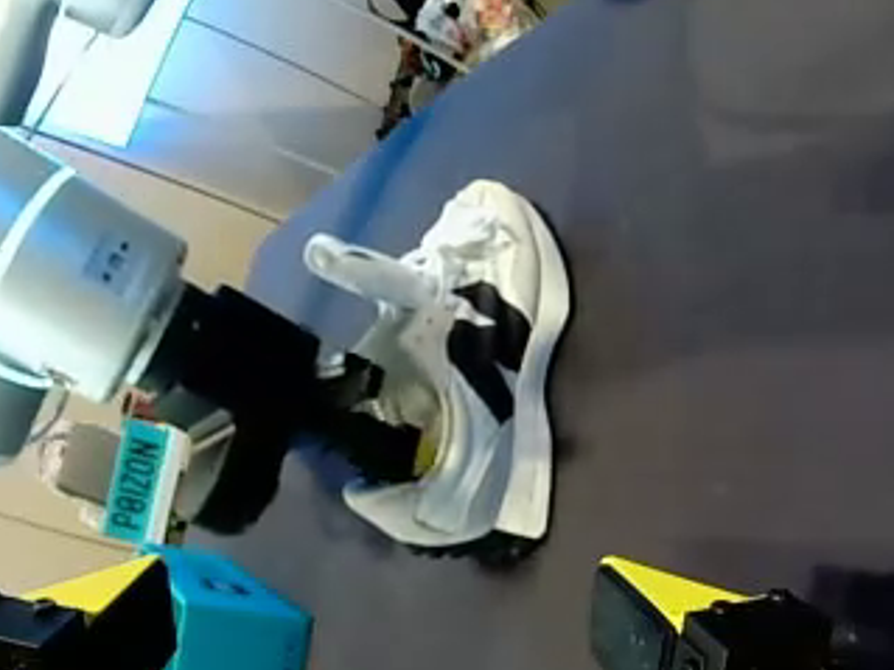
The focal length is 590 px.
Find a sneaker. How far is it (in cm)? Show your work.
Position in the image: (475, 309)
Endpoints: (431, 230), (485, 559)
Span in the image = √((485 - 431)² + (559 - 230)²) = 333 px
Actual span ≈ 23.8 cm
Distance from the camera = focal length · actual span / span in the image = 590 · 23.8 / 333 = 42.2 cm
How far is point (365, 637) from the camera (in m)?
0.49
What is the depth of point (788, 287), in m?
0.26
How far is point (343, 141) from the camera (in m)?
2.70
